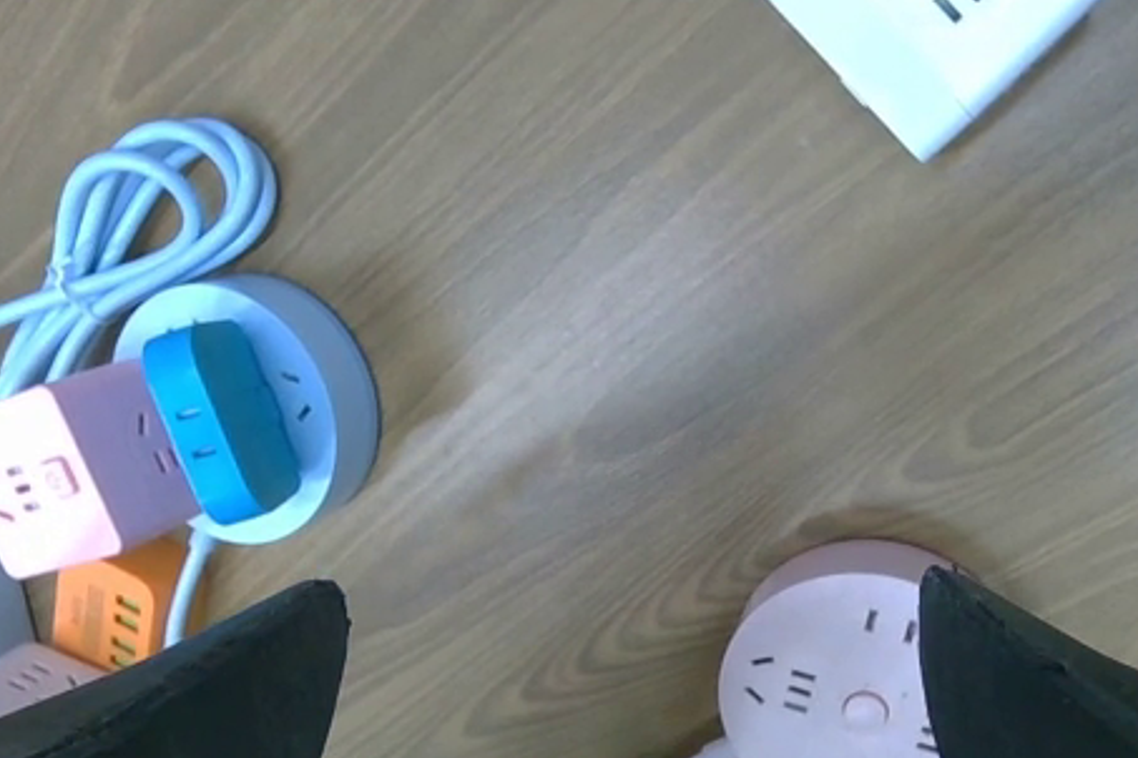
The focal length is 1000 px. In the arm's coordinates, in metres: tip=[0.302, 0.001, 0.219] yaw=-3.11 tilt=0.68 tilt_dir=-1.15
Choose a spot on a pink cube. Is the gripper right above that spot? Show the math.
Pink cube: pixel (69, 470)
Going straight down, the gripper lands at: (823, 387)
Error right in the picture: about -0.227 m
Error up in the picture: about -0.019 m
Picture right, in the arm's axes = (cos(yaw), sin(yaw)) = (cos(-3.11), sin(-3.11)) = (-1.000, -0.032)
Picture up, in the arm's axes = (-sin(yaw), cos(yaw)) = (0.032, -1.000)
Move = error right * picture right + error up * picture up = -0.227 * (-1.000, -0.032) + (-0.019) * (0.032, -1.000) = (0.226, 0.026) m
Target = tip + move = (0.302, 0.001) + (0.226, 0.026) = (0.528, 0.027) m
Length of the move = sqrt(0.226^2 + 0.026^2) = 0.227 m
Lined up (within 0.02 m)? 0.227 >= 0.02, so no
